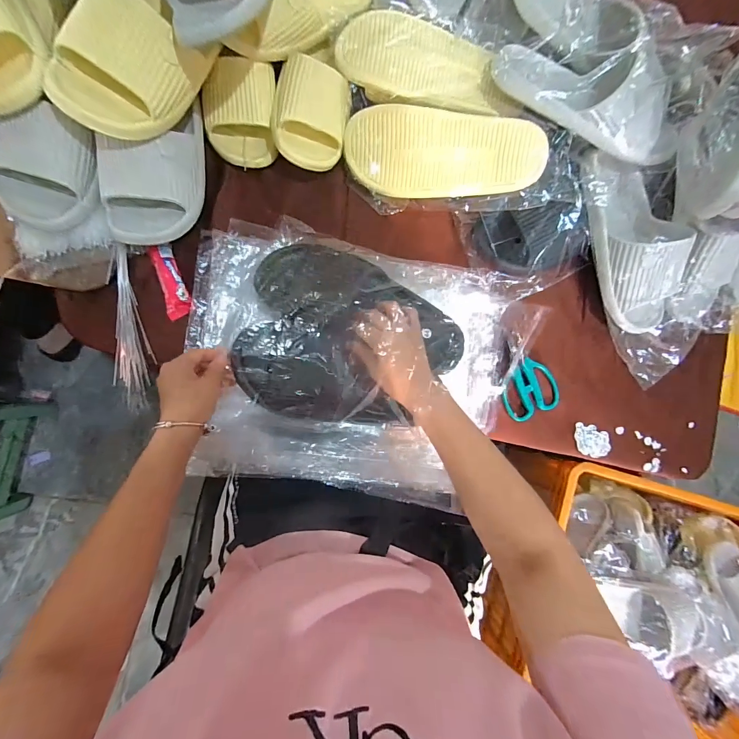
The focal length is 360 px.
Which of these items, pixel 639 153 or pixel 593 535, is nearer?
pixel 639 153

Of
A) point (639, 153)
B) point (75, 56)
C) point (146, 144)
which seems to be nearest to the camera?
point (75, 56)

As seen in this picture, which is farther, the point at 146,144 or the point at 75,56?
the point at 146,144

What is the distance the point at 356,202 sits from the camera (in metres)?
0.53

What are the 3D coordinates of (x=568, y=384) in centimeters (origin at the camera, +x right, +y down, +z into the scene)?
(30.0, 2.3, 54.0)

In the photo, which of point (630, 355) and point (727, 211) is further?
point (630, 355)

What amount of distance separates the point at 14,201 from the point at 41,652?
46.3 cm

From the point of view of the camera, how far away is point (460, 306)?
1.686 ft

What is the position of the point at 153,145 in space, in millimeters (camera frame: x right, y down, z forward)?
(-254, -263, 421)

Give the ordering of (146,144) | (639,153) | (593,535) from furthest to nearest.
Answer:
(593,535), (639,153), (146,144)

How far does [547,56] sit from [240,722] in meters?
0.72

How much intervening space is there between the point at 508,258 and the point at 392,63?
0.30 meters

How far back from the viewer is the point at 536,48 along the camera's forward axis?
473 mm

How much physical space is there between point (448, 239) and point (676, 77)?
0.43m

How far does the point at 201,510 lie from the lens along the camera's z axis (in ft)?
1.84

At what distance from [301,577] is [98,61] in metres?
0.54

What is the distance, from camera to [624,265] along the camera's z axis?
49.9 centimetres

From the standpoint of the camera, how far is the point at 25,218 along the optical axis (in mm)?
423

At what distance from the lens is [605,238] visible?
49.9 centimetres

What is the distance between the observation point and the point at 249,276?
0.47m

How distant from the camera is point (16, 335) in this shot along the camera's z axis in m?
0.98

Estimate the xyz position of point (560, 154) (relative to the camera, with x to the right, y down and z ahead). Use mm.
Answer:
(250, -282, 470)

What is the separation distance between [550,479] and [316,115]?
746mm
